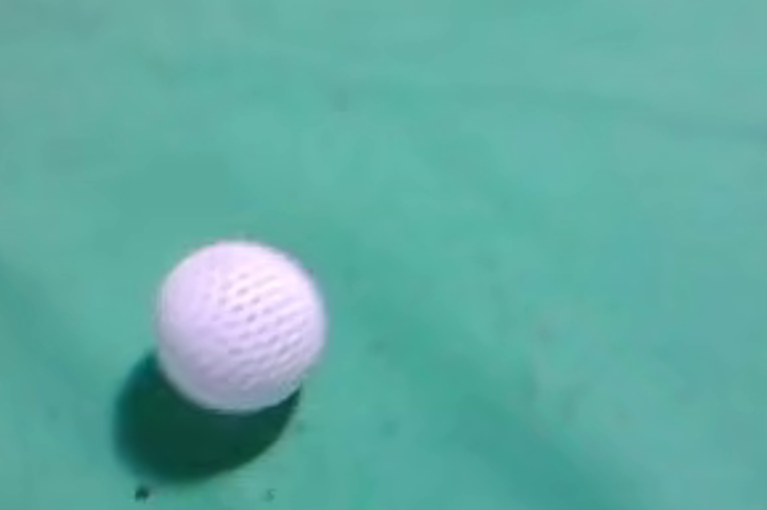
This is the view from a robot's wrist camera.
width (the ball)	3.9 centimeters
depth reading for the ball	28.7 centimeters
